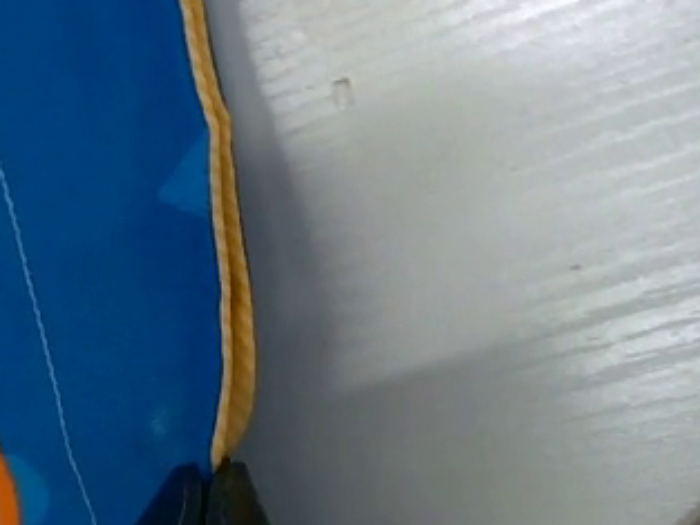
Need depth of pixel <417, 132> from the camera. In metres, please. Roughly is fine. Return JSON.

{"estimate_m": 0.16}

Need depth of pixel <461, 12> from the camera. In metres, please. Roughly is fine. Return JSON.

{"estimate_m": 0.15}

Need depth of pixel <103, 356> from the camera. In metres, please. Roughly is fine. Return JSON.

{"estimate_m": 0.17}

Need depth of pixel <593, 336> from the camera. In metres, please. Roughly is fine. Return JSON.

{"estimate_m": 0.16}

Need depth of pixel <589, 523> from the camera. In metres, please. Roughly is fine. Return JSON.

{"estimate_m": 0.16}

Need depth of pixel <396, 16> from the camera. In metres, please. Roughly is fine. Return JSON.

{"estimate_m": 0.15}

